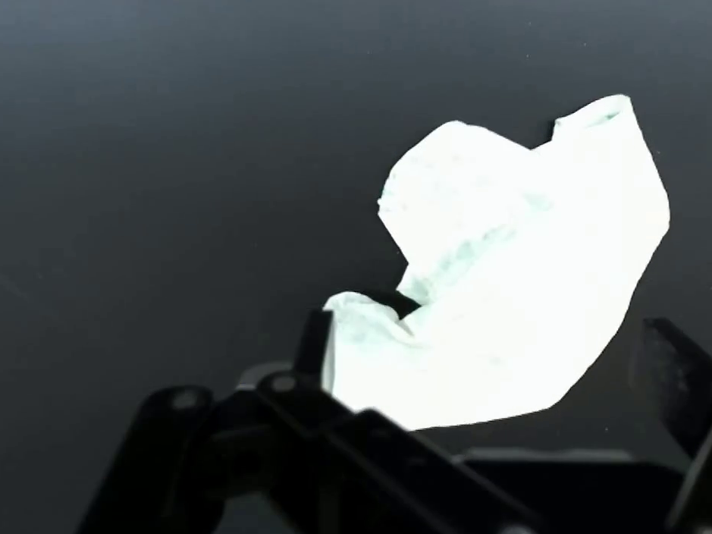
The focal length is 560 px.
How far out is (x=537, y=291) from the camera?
349mm

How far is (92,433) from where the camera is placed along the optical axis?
1.371ft

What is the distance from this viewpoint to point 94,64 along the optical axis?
326 millimetres

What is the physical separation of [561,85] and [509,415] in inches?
9.08

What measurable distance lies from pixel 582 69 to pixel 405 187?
0.12 meters

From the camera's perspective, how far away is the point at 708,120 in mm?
330

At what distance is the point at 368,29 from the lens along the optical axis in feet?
1.04

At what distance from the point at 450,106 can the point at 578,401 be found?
23.4 cm

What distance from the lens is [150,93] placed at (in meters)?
0.33

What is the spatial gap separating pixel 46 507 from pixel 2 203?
243mm

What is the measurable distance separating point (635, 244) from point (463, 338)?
4.83 inches

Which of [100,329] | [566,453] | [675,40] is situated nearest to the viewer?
[675,40]

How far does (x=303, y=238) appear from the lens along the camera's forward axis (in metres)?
0.36

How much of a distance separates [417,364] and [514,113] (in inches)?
6.58

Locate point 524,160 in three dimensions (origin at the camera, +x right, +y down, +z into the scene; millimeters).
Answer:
(99, -62, 322)

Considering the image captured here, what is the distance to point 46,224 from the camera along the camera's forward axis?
36.0cm

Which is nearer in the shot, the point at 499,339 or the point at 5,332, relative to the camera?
the point at 499,339

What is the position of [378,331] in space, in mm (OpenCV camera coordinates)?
(15, 40, 349)

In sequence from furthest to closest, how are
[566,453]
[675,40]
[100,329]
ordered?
[566,453] > [100,329] > [675,40]

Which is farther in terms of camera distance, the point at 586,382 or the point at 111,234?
the point at 586,382

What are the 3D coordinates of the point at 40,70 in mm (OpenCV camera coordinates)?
(-180, -112, 327)

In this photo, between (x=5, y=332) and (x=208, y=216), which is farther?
(x=5, y=332)

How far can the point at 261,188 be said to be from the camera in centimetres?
34.9
